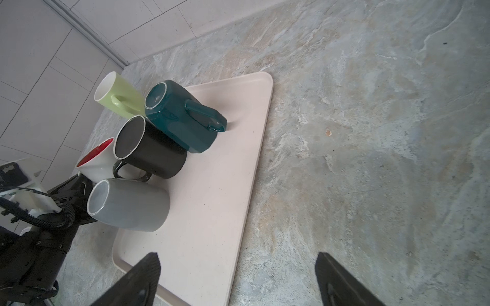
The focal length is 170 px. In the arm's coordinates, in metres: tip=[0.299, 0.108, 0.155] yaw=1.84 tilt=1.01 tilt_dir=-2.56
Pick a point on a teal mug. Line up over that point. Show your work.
Teal mug: at (191, 122)
Going straight down, the gripper lands at: (290, 258)
Offset right in the image ≈ -0.125 m
Offset up in the image ≈ 0.188 m
Image right, in the arm's axes = (cos(yaw), sin(yaw)) = (cos(1.84), sin(1.84)) = (-0.266, 0.964)
Image up, in the arm's axes = (-sin(yaw), cos(yaw)) = (-0.964, -0.266)
Move = offset right × image right + offset up × image up = -0.125 × (-0.266, 0.964) + 0.188 × (-0.964, -0.266) = (-0.148, -0.171) m
Goal = tip + move = (0.299, 0.108) + (-0.148, -0.171) = (0.151, -0.063) m
Distance to move = √((-0.148)² + (-0.171)²) = 0.226 m
Already lined up (within 0.02 m)? 0.226 ≥ 0.02, so no
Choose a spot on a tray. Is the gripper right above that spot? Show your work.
Tray: at (196, 242)
Going straight down, the gripper lands at: (290, 258)
Offset right in the image ≈ -0.146 m
Offset up in the image ≈ 0.020 m
Image right, in the arm's axes = (cos(yaw), sin(yaw)) = (cos(1.84), sin(1.84)) = (-0.266, 0.964)
Image up, in the arm's axes = (-sin(yaw), cos(yaw)) = (-0.964, -0.266)
Move = offset right × image right + offset up × image up = -0.146 × (-0.266, 0.964) + 0.020 × (-0.964, -0.266) = (0.020, -0.146) m
Goal = tip + move = (0.299, 0.108) + (0.020, -0.146) = (0.319, -0.038) m
Distance to move = √(0.020² + (-0.146)²) = 0.147 m
Lined up (within 0.02 m)? 0.147 ≥ 0.02, so no
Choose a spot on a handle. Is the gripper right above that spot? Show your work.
Handle: at (208, 113)
Going straight down, the gripper lands at: (290, 258)
Offset right in the image ≈ -0.091 m
Offset up in the image ≈ 0.193 m
Image right, in the arm's axes = (cos(yaw), sin(yaw)) = (cos(1.84), sin(1.84)) = (-0.266, 0.964)
Image up, in the arm's axes = (-sin(yaw), cos(yaw)) = (-0.964, -0.266)
Move = offset right × image right + offset up × image up = -0.091 × (-0.266, 0.964) + 0.193 × (-0.964, -0.266) = (-0.162, -0.139) m
Goal = tip + move = (0.299, 0.108) + (-0.162, -0.139) = (0.137, -0.031) m
Distance to move = √((-0.162)² + (-0.139)²) = 0.213 m
Lined up (within 0.02 m)? 0.213 ≥ 0.02, so no
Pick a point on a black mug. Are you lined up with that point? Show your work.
Black mug: at (145, 149)
Going straight down, the gripper lands at: (290, 258)
Offset right in the image ≈ -0.200 m
Offset up in the image ≈ 0.148 m
Image right, in the arm's axes = (cos(yaw), sin(yaw)) = (cos(1.84), sin(1.84)) = (-0.266, 0.964)
Image up, in the arm's axes = (-sin(yaw), cos(yaw)) = (-0.964, -0.266)
Move = offset right × image right + offset up × image up = -0.200 × (-0.266, 0.964) + 0.148 × (-0.964, -0.266) = (-0.089, -0.232) m
Goal = tip + move = (0.299, 0.108) + (-0.089, -0.232) = (0.210, -0.124) m
Distance to move = √((-0.089)² + (-0.232)²) = 0.248 m
Lined up (within 0.02 m)? 0.248 ≥ 0.02, so no
